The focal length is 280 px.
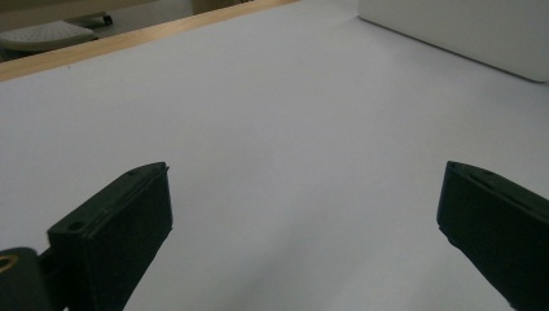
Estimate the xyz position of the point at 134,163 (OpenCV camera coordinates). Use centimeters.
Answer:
(-10.3, 0.7, 20.7)

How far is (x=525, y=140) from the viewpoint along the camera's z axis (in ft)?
0.799

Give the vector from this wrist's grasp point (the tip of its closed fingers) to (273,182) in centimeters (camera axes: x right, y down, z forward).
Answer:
(-1.0, 1.3, 8.8)

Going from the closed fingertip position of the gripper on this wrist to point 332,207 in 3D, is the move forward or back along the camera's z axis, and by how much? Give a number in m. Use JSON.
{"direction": "forward", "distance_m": 0.074}

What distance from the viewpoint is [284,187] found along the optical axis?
0.197 m

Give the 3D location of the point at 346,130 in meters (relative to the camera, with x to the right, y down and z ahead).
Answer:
(0.063, -0.021, 0.244)

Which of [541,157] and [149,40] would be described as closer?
[541,157]

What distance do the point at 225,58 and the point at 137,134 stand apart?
0.146 metres

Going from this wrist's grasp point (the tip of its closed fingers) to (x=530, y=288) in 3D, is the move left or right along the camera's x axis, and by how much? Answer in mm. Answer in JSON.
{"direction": "right", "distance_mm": 48}

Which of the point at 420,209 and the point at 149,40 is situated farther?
the point at 149,40

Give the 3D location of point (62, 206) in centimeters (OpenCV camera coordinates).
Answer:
(-13.6, 3.3, 17.9)

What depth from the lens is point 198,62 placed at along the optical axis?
31.7 cm

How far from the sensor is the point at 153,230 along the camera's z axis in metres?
0.079

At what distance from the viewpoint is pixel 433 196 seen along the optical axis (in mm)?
197

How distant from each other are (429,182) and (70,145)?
275mm

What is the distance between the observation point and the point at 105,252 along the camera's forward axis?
0.197 feet

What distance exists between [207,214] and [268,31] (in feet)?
0.963

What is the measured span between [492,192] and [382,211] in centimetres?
11.9

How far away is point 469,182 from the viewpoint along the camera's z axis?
78 millimetres

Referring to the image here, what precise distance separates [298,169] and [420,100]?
0.162 metres

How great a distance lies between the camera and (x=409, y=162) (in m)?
0.220

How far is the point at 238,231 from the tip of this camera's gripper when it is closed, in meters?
0.078

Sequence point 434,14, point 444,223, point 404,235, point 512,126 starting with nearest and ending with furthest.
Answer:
point 444,223 → point 404,235 → point 512,126 → point 434,14

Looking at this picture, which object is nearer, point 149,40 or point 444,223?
point 444,223

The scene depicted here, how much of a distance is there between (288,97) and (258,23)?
187 mm

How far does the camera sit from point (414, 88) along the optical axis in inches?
11.68

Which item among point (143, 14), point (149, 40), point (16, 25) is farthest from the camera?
point (143, 14)
